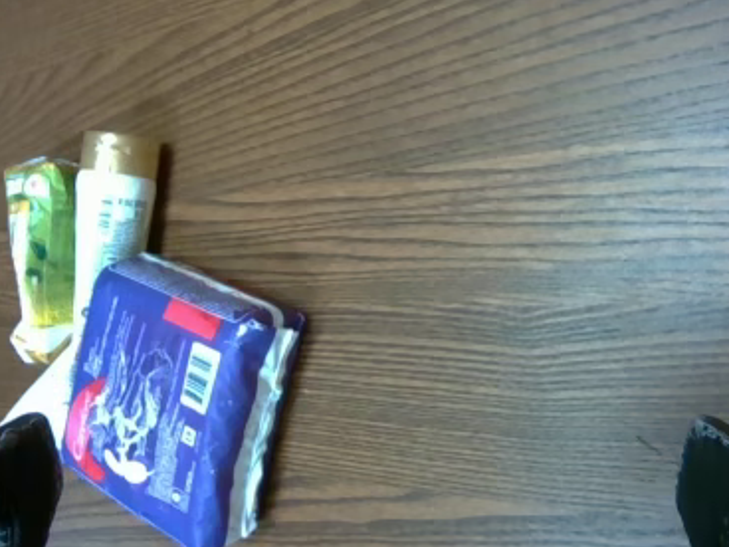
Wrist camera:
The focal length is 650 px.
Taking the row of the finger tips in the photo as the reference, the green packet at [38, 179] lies above it.
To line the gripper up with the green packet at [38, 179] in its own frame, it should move 218 mm to the left and 83 mm down.
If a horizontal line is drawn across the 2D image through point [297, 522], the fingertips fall above it.
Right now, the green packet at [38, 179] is 398 mm from the gripper tips.
